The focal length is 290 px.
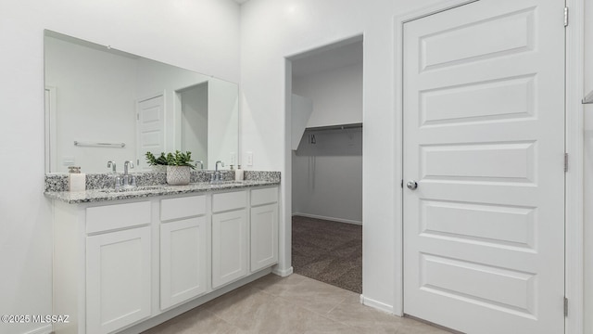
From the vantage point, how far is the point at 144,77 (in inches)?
90.2

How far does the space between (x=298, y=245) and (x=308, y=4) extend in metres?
2.76

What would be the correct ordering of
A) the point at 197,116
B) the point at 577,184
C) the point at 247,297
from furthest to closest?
the point at 197,116
the point at 247,297
the point at 577,184

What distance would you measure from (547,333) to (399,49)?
188 centimetres

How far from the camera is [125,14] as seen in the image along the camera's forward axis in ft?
7.06

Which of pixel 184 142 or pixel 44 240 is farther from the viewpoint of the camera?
pixel 184 142

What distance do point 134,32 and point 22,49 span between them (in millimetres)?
716

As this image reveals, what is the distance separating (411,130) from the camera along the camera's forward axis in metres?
1.99

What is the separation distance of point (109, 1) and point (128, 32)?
21 centimetres

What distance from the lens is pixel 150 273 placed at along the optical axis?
5.84ft

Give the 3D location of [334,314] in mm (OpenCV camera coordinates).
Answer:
(275, 1050, 2066)

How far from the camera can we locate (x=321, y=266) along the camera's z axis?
3.00 meters

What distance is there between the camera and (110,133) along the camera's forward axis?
7.00 feet

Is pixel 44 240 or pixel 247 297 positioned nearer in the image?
pixel 44 240

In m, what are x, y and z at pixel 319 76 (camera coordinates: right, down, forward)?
(0.40, -1.58, 5.07)

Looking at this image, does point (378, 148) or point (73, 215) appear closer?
point (73, 215)

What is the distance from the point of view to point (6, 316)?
1.66 m

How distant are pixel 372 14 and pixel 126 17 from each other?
6.03 ft

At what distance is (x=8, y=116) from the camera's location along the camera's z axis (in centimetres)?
166

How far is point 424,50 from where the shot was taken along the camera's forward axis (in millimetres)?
1932

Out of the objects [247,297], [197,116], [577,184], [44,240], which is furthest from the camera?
[197,116]

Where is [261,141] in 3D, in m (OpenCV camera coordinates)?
(-0.35, -0.25, 2.88)

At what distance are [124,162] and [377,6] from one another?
222cm
